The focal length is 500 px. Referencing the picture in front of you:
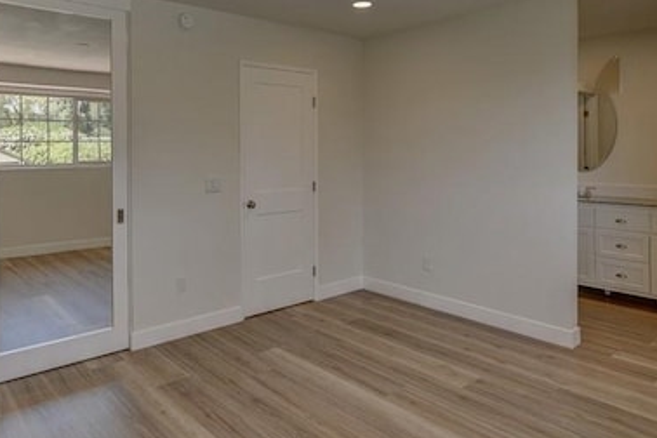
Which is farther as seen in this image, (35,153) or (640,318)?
(640,318)

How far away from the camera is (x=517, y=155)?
13.2 ft

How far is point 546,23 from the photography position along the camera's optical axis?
147 inches

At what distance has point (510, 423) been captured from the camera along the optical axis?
9.44 ft

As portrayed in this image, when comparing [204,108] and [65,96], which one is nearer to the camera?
[65,96]

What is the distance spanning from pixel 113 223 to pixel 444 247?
2.82 meters

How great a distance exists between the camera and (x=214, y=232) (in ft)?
13.3

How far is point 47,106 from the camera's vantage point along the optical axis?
10.1 ft

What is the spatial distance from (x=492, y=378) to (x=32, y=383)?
290 cm

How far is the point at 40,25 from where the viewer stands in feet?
9.90

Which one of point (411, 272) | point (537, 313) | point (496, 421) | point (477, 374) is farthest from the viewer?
point (411, 272)

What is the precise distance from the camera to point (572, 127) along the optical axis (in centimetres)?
372

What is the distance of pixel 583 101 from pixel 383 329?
329 centimetres

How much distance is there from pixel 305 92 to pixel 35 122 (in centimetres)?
237

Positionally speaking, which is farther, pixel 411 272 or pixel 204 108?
pixel 411 272

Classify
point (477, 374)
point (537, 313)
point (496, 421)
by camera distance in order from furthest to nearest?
point (537, 313) → point (477, 374) → point (496, 421)

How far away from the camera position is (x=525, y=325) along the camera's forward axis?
13.6ft

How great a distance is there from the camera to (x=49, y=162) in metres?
3.16

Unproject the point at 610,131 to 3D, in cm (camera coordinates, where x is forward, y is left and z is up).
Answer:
(533, -286, 93)

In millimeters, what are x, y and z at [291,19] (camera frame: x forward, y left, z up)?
(4174, 334, 1748)

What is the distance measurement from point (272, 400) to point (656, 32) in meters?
4.84

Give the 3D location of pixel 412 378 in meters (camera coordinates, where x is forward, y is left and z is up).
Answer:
(3.36, -0.51, -0.99)

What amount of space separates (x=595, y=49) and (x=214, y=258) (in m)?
4.38
